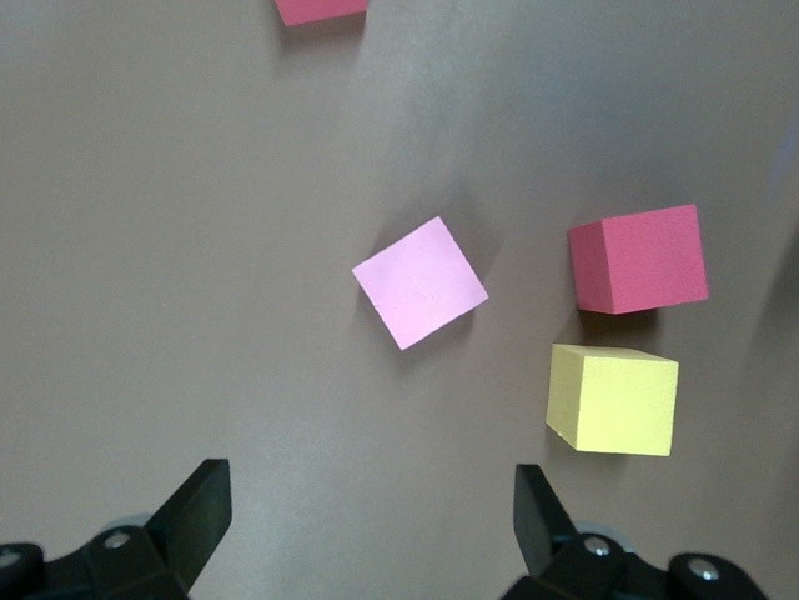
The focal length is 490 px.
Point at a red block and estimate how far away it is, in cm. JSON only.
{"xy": [639, 261], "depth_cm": 29.8}
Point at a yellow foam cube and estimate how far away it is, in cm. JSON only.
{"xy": [612, 394], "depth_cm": 29.8}
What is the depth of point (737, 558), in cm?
36.6
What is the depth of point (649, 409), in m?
0.30
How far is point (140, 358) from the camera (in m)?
0.36
